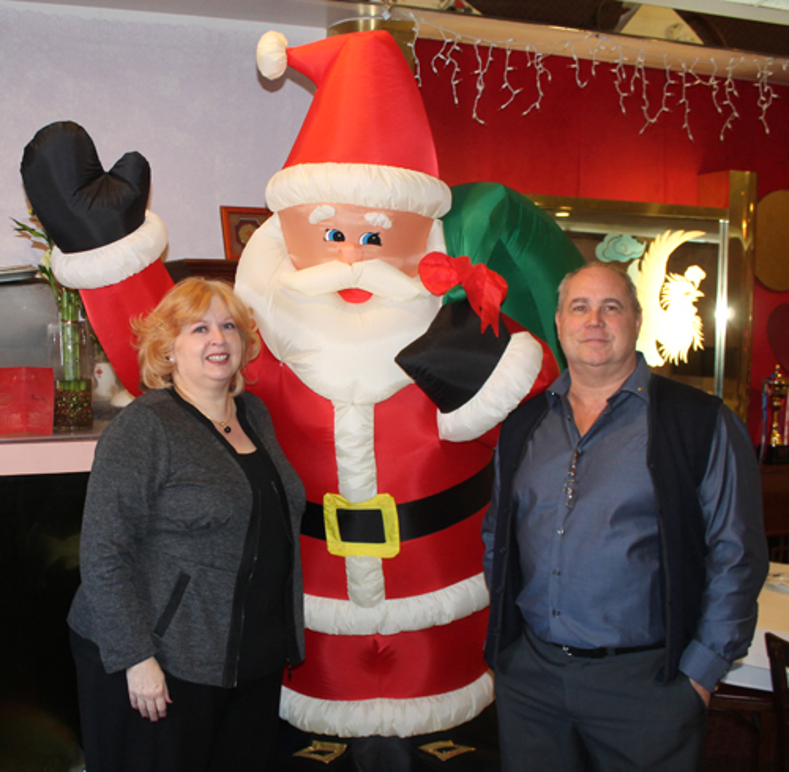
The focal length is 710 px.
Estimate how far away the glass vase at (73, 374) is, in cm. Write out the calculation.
Edge pixels: (69, 321), (76, 429)
Actual size ~ 32.9 cm
Apparent size = sqrt((76 - 69)**2 + (429 - 321)**2) = 108 px
Distance from the camera = focal length * actual size / apparent size = 710 * 32.9 / 108 = 216.3 cm
